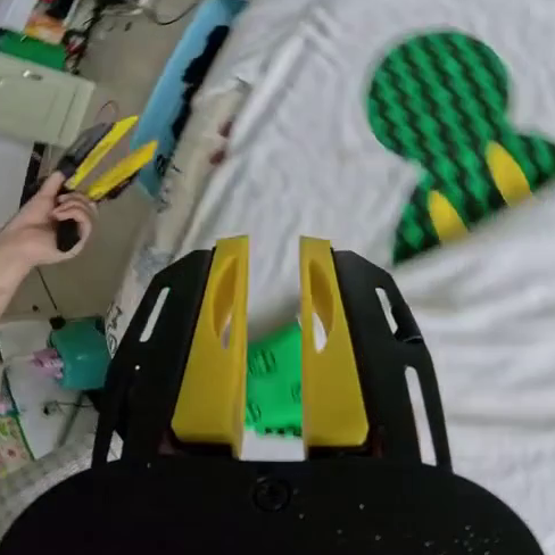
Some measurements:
Guess how far the surface at (397, 60) is from the lens.
29.7 centimetres
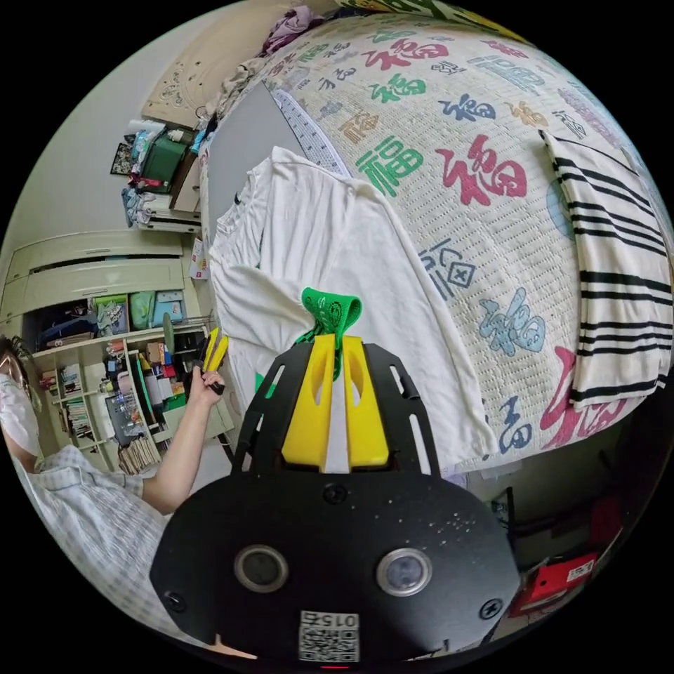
Guess how far the surface at (197, 305) is from the lens.
233.0 centimetres
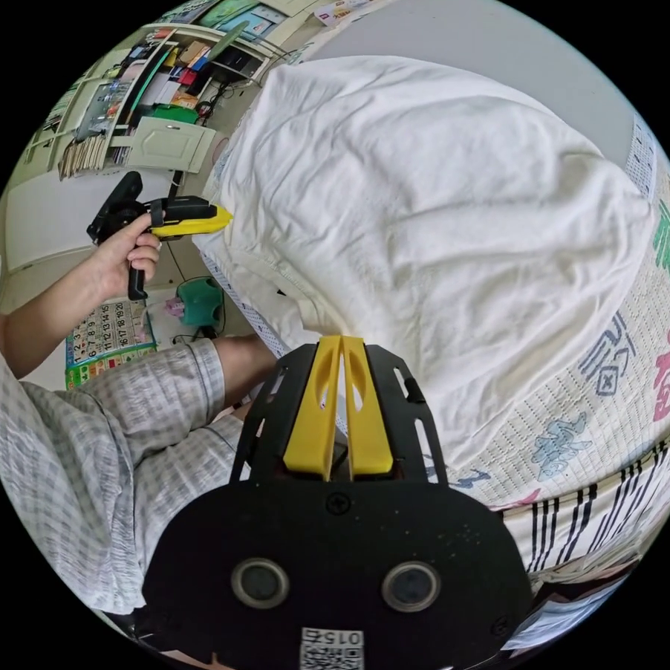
Guess how far the surface at (444, 399) is from the lens.
22.5 centimetres
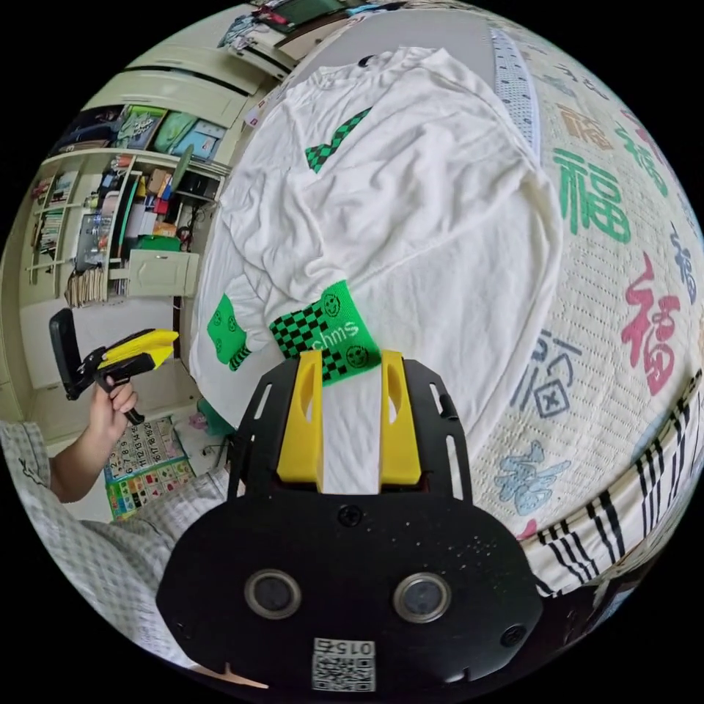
Guess how far the surface at (474, 328) is from the lens.
18.9 centimetres
